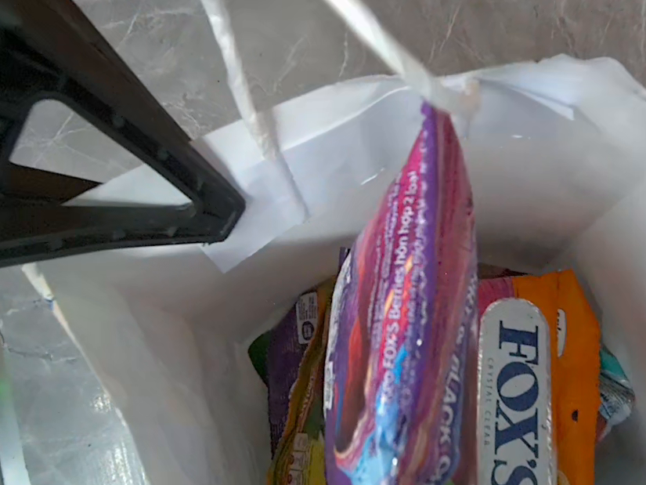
Guess how far pixel (x=558, y=375) is from the lens.
A: 43 centimetres B: 24 centimetres
Answer:
B
What's the z-distance of pixel (x=153, y=40) from the camera?
A: 29 centimetres B: 50 centimetres
Answer:
B
Quick one: pixel (x=248, y=201) nearer the lens than pixel (x=41, y=385)?
A: No B: Yes
Answer:
B
Seen from the camera, which is farther off, pixel (x=232, y=265) or pixel (x=536, y=323)?
A: pixel (x=232, y=265) B: pixel (x=536, y=323)
Answer:
B
Estimate how far from the lens pixel (x=523, y=450) is.
A: 23 centimetres B: 32 centimetres
Answer:
A
